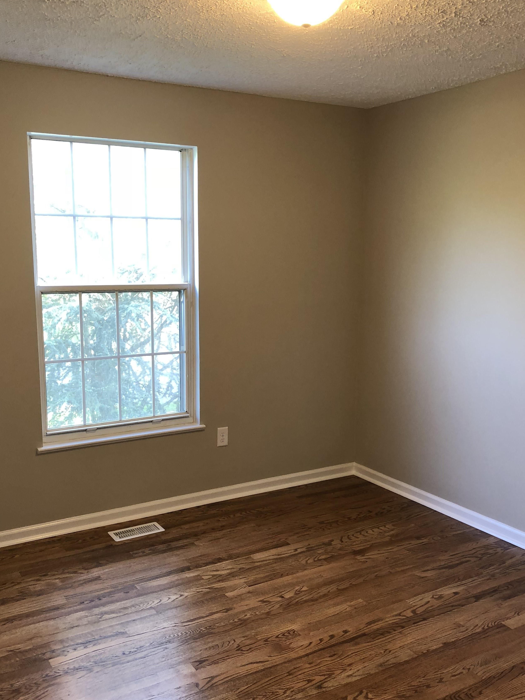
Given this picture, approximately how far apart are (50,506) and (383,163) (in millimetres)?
2878

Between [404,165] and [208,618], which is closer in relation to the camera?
[208,618]

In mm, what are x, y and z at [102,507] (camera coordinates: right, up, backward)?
(-905, -891, -3633)

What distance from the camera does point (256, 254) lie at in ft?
13.0

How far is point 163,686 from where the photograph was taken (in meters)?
2.29

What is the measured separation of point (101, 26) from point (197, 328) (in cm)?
169

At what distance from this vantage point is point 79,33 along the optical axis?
2709mm

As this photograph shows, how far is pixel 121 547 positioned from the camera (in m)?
3.37

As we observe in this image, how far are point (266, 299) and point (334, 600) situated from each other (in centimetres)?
186

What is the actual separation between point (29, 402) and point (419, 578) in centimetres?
214

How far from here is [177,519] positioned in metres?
3.74

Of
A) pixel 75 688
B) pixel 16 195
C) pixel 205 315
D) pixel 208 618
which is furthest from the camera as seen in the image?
pixel 205 315

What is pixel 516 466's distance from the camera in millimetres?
3472

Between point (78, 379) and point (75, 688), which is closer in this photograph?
point (75, 688)

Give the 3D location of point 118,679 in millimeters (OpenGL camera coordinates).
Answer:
(-523, -1200, -2323)

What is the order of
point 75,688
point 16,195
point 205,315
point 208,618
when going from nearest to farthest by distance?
point 75,688 → point 208,618 → point 16,195 → point 205,315

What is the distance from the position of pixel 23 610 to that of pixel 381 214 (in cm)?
307

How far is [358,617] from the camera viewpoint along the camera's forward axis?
2756 mm

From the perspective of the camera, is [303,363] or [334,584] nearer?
[334,584]

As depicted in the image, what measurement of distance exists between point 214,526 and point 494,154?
2502mm

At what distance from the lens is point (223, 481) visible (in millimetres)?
4052

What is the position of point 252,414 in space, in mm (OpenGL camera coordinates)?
(-64, -409, -4097)

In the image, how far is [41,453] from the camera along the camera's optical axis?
3.41 metres
